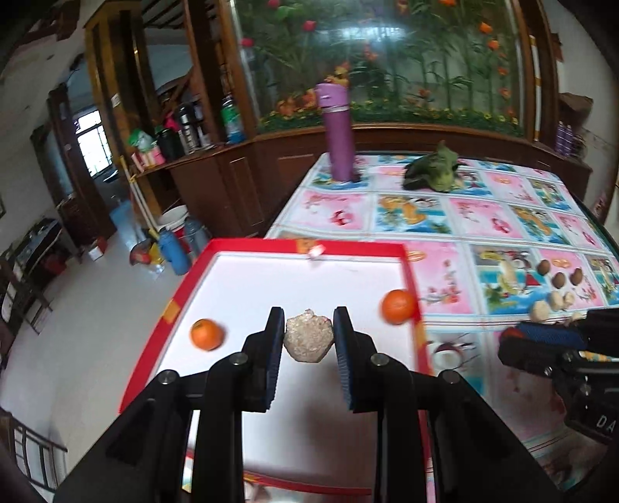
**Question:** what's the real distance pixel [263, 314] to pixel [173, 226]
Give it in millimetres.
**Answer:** approximately 1543 millimetres

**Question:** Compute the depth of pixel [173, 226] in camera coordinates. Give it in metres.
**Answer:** approximately 1.474 metres

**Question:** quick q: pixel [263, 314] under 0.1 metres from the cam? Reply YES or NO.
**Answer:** NO

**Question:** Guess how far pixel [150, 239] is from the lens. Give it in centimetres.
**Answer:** approximately 181.8 centimetres

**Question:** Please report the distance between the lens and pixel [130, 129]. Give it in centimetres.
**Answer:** approximately 123.6 centimetres

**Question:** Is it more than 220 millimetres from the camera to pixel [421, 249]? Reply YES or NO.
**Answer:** YES

